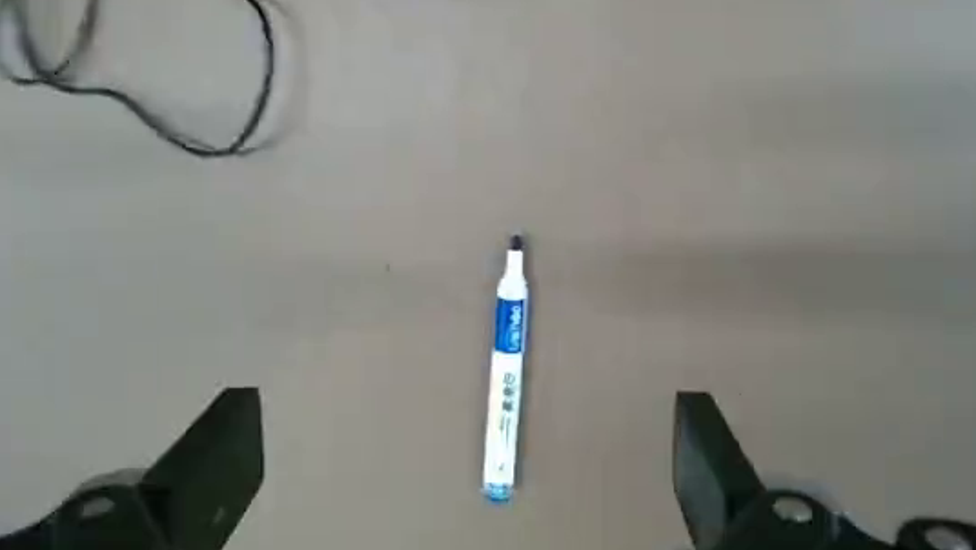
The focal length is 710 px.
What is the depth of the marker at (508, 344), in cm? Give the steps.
Real span: about 13.6 cm
Endpoints: (497, 501), (517, 234)
Span in pixels = sqrt((517 - 497)^2 + (501 - 234)^2) = 268 px
Distance = focal length * real span / span in pixels = 710 * 13.6 / 268 = 36.0 cm
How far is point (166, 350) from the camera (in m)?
0.394
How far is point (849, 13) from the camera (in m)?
0.319
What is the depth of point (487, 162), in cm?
35.4
